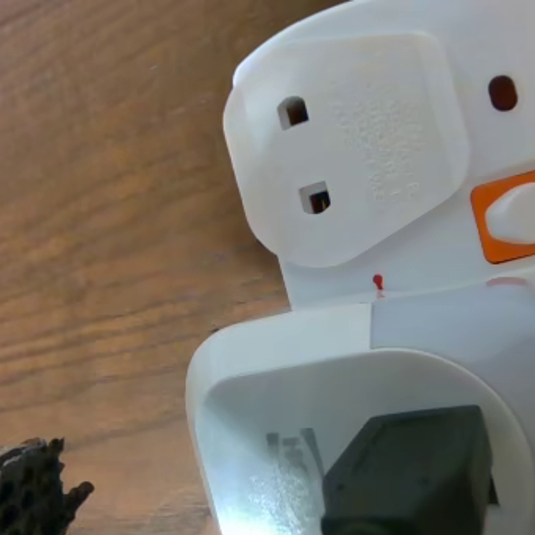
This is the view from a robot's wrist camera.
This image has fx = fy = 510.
required gripper move to reach the white adapter at (x=427, y=370): Right 0.7 inches; up 1.2 inches; back 0.5 inches.
the charger at (x=406, y=469) lateral side relative to the gripper: Right.
